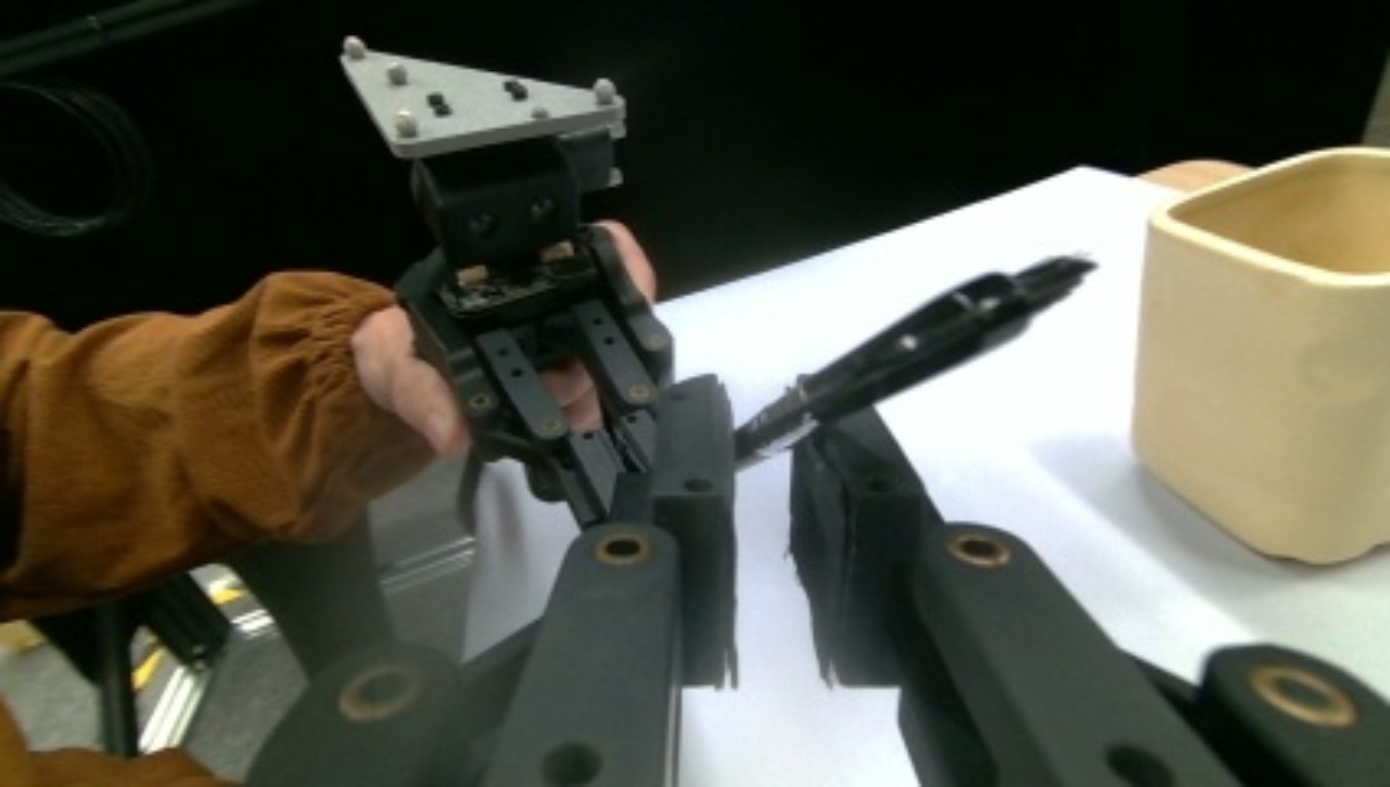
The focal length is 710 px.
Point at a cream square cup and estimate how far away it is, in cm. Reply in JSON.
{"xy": [1260, 365], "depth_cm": 20.9}
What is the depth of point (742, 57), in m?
0.76
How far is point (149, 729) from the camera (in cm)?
126.0
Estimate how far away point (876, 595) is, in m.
0.08
